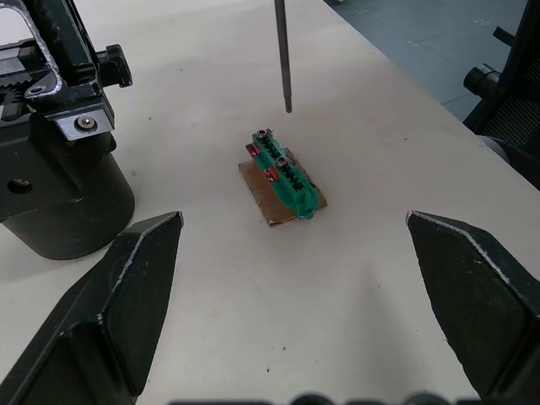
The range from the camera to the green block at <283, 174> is 14 cm.
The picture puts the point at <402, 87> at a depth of 20 cm.
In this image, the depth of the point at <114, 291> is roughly 6 cm.
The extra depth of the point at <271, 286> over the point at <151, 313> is 5 cm.
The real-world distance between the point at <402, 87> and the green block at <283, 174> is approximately 11 cm.
